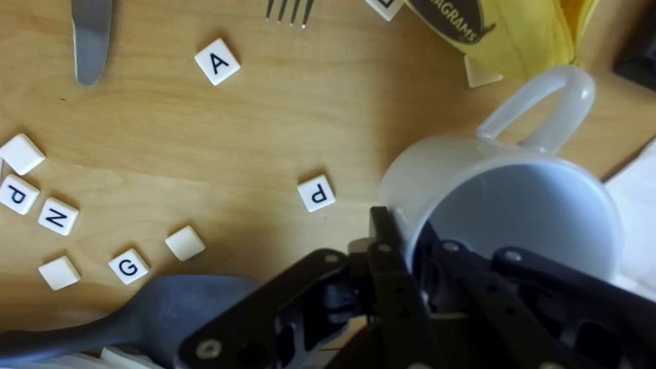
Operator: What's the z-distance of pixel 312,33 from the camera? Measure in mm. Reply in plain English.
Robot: That's 208 mm.
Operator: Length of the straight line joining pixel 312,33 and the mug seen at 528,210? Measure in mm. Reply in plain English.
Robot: Looks like 146 mm.
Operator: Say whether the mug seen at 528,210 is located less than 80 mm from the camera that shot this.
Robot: No
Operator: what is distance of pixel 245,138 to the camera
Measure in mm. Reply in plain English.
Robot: About 225 mm.
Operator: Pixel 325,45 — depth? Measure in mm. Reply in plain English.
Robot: Roughly 210 mm from the viewpoint.
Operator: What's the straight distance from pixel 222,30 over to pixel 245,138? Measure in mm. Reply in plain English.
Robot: roughly 61 mm
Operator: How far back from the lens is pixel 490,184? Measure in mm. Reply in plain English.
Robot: That's 200 mm.
